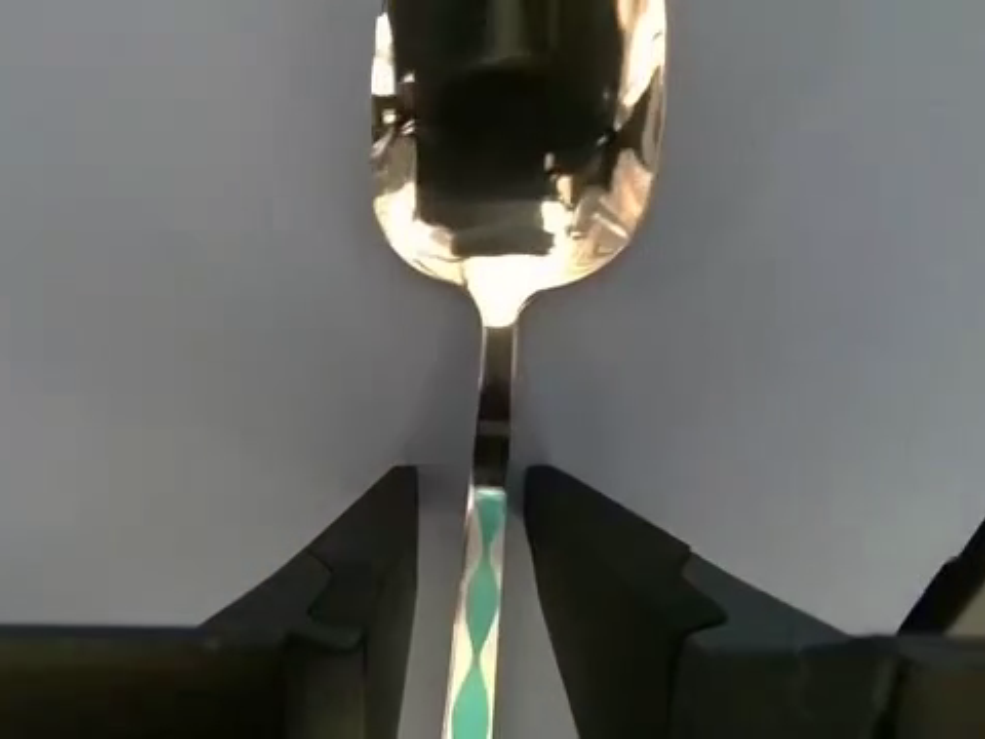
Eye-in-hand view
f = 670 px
What would it take, sideways and vertically, for the arm to point at the shiny silver spoon at [518, 144]? I need it in inches. Use a full sentence.
Answer:
To center the shiny silver spoon at [518, 144] on the tool axis, the gripper moves 0.1 in to the right and 2.1 in up.
